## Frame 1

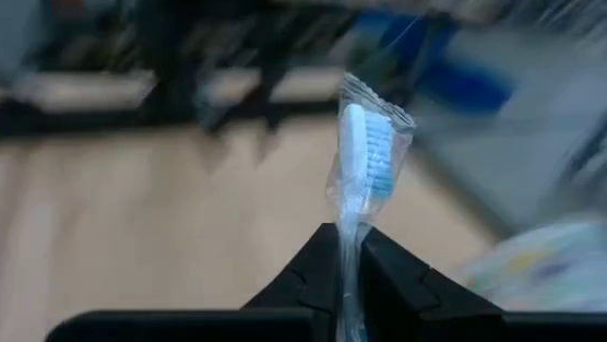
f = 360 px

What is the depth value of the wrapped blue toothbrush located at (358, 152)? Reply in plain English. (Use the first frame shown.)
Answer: From where the picture was taken, the wrapped blue toothbrush located at (358, 152) is about 10.9 centimeters away.
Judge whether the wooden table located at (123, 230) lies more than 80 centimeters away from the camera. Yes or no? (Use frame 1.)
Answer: No.
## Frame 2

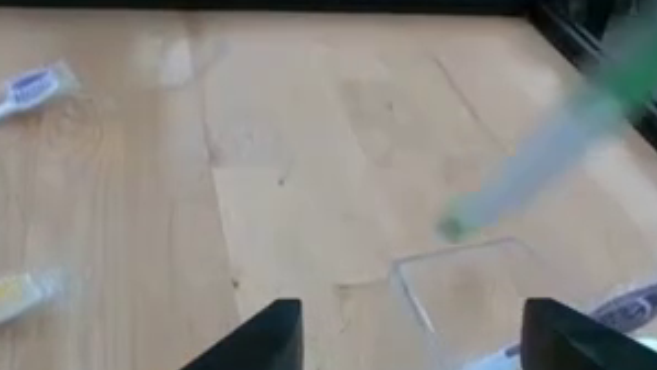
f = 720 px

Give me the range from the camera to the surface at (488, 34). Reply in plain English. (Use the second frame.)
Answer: Judging by eye, the surface at (488, 34) is 59.6 centimeters from the camera.
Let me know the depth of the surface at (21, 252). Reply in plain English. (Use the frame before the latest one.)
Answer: Measured from the camera, the surface at (21, 252) is 32.3 centimeters away.
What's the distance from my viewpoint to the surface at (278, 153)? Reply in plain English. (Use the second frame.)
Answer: From the lens, the surface at (278, 153) is about 42.2 centimeters away.
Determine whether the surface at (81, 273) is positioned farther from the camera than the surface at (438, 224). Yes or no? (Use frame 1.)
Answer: No.
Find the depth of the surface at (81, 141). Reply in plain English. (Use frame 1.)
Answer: From where the picture was taken, the surface at (81, 141) is about 45.3 centimeters away.
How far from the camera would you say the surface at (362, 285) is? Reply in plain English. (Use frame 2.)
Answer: The z-distance from the camera to the surface at (362, 285) is 34.3 centimeters.
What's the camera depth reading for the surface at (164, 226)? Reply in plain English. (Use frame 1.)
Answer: The image puts the surface at (164, 226) at a depth of 37.0 centimeters.
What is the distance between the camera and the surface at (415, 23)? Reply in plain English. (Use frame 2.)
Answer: The distance between the lens and the surface at (415, 23) is 59.8 centimeters.
